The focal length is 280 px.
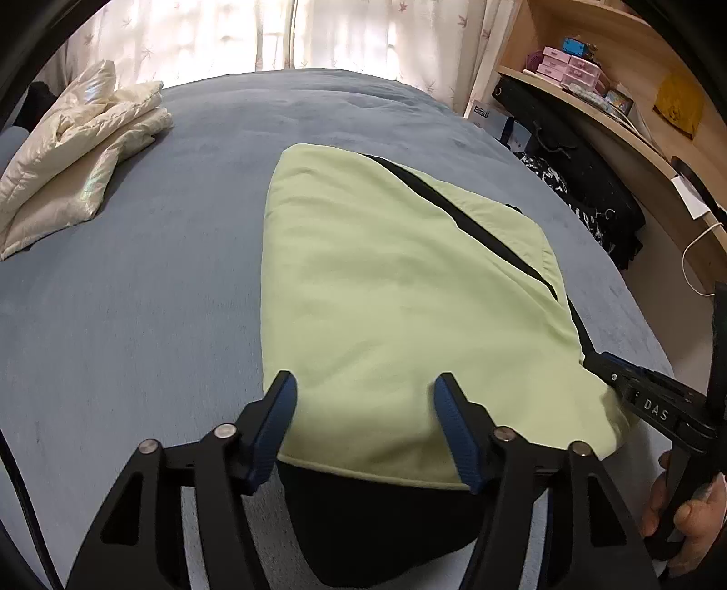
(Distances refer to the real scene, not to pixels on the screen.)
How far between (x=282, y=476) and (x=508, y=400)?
127 mm

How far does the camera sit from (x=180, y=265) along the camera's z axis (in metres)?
0.181

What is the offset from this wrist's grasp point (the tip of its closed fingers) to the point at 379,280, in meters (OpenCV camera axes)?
(0.010, -0.050, 0.024)

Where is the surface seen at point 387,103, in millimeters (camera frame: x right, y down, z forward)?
(59, -482, 524)

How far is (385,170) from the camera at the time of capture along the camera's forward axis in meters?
0.229

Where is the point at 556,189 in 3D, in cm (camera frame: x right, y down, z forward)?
(57.8, -35.4, 62.7)

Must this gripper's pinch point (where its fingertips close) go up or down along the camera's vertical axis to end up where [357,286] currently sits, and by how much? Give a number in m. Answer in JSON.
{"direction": "up", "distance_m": 0.047}

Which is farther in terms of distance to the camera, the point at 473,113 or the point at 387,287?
the point at 473,113

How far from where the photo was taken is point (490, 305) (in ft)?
0.565

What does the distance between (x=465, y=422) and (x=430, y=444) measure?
0.101 ft

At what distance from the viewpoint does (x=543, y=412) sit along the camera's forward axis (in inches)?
5.46

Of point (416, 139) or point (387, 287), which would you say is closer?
point (387, 287)

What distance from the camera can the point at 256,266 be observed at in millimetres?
195

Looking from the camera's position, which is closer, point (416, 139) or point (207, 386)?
point (207, 386)

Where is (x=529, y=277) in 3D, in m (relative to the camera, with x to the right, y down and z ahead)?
(0.145, -0.027, 0.210)

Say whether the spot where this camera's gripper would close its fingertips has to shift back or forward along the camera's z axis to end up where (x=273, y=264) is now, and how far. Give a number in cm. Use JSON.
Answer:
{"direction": "forward", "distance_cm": 2.5}

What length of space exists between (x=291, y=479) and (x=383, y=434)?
0.051 meters

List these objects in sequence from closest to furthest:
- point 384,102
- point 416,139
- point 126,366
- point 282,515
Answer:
point 282,515, point 126,366, point 416,139, point 384,102

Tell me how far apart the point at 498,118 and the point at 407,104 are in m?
0.550

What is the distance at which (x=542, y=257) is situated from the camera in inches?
9.62

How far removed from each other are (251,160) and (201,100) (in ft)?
1.238

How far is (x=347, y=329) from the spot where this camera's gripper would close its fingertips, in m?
0.026

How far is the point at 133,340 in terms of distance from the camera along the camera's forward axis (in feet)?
0.456

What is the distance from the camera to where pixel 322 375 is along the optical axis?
0.116m

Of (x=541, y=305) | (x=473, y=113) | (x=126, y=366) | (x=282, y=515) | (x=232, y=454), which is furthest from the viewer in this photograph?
(x=473, y=113)

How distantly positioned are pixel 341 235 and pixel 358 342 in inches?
2.92

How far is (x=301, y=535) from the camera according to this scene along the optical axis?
3.90 inches
